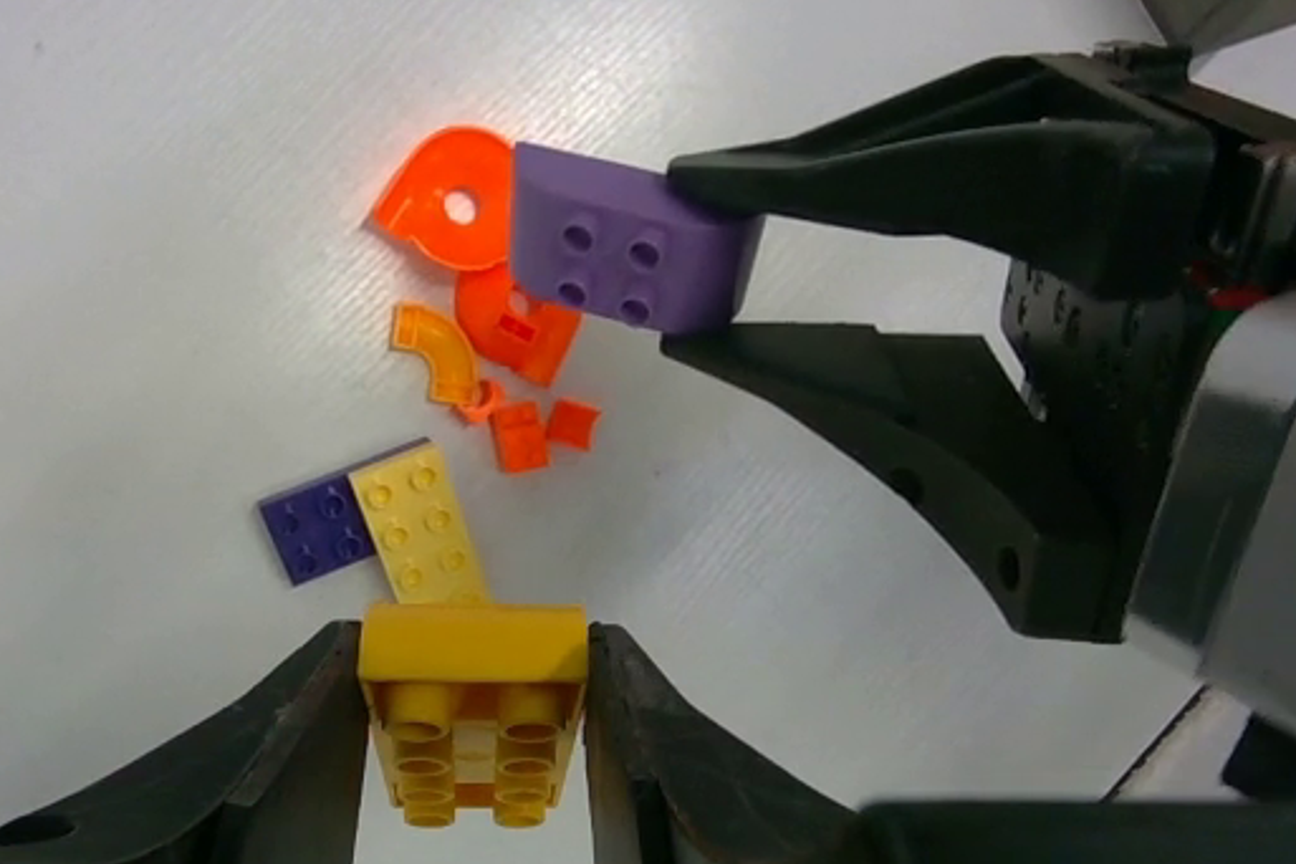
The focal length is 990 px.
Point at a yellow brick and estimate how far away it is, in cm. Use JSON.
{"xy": [408, 496], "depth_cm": 33.8}
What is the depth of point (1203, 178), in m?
0.13
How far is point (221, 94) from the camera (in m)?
0.32
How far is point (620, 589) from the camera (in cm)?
38.1
